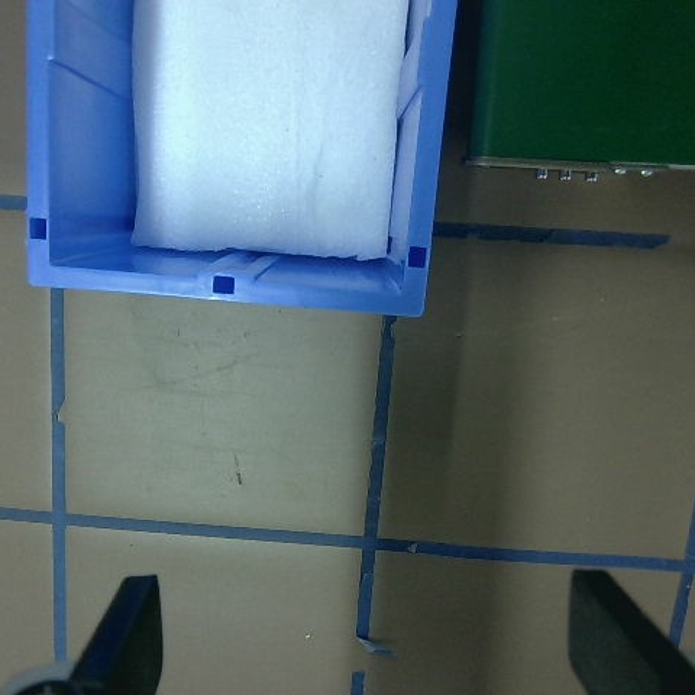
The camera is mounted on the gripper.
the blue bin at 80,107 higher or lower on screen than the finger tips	higher
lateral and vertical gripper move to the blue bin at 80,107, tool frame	13.5 cm to the left and 16.3 cm up
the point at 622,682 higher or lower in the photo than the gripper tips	lower
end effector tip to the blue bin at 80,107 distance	30.1 cm
